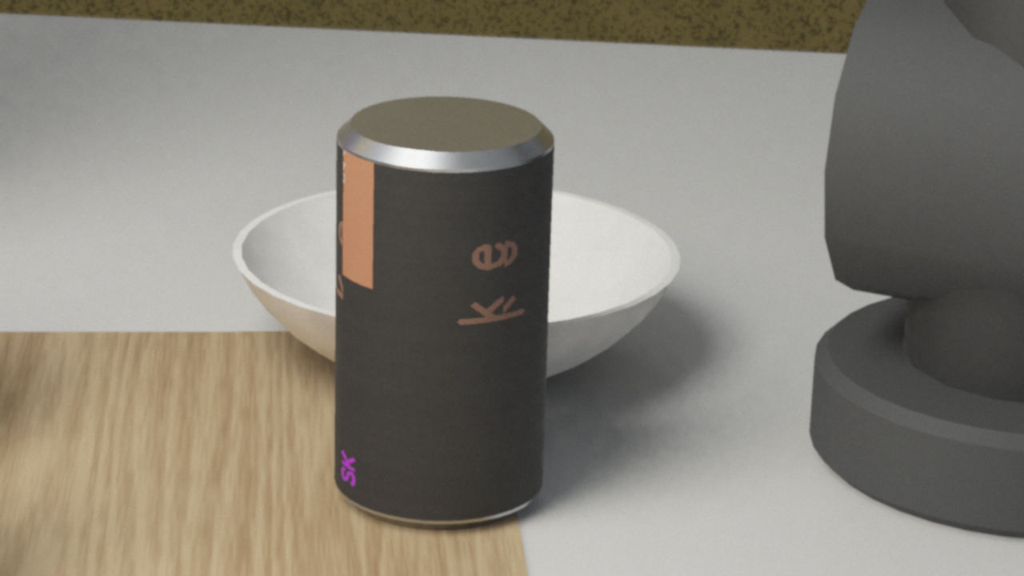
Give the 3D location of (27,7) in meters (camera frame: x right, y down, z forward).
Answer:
(-0.620, -0.359, 3.570)

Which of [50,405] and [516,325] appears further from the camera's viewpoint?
[50,405]

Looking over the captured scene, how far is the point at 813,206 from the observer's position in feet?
3.832

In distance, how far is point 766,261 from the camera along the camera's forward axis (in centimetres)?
110.2

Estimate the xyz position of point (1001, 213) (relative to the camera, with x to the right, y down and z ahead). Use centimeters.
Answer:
(14.9, -2.3, 84.9)

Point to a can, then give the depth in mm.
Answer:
(442, 310), 829 mm

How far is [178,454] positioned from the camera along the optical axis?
2.977ft

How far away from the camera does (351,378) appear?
2.795ft

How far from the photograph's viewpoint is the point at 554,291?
3.381 ft

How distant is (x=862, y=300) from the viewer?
3.489ft

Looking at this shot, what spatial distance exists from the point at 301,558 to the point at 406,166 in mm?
123

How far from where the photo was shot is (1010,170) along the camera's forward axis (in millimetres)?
845

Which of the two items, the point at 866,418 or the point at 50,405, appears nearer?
the point at 866,418

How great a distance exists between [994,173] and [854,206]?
0.047 metres

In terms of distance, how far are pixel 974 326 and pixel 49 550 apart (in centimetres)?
29.5

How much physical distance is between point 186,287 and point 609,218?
0.535 feet

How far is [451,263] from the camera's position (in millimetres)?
824
